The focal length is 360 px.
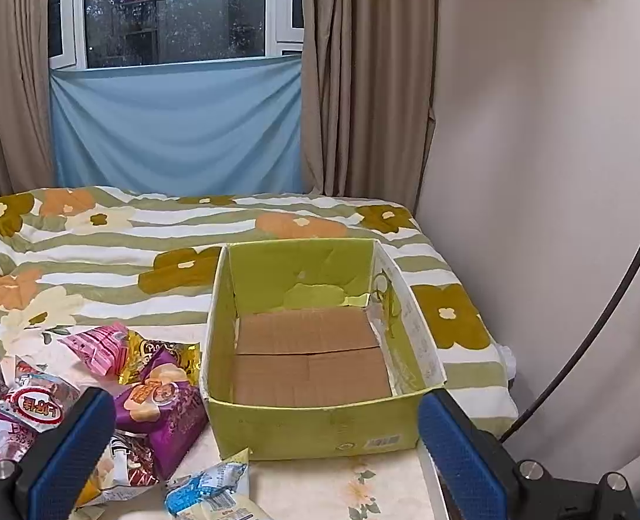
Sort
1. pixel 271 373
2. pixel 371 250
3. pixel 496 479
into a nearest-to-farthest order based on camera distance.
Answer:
pixel 496 479 → pixel 271 373 → pixel 371 250

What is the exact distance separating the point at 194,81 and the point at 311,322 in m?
1.217

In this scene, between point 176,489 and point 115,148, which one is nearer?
point 176,489

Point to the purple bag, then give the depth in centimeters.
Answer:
(161, 409), 30.9 centimeters

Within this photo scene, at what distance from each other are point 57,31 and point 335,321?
166.2 centimetres

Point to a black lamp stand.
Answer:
(615,295)

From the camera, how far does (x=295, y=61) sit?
131.7 cm

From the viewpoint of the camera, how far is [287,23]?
1277 mm

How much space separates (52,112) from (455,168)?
1.677 metres

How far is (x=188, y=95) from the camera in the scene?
130.3cm

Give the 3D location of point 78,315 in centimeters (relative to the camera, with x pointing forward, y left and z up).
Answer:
(69.7, 55.8, -12.3)

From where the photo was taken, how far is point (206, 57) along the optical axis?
1.293 metres

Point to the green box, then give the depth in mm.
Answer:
[316, 424], 296 mm

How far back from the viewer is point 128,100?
1250 mm

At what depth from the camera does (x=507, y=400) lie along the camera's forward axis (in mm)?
655

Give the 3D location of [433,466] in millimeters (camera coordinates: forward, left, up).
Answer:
(325, -130, -213)

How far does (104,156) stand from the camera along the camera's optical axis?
4.367 feet

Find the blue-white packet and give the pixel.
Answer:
(219,512)

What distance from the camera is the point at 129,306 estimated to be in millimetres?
743

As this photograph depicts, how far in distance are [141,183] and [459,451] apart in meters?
1.618

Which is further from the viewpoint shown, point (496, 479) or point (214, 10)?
point (214, 10)
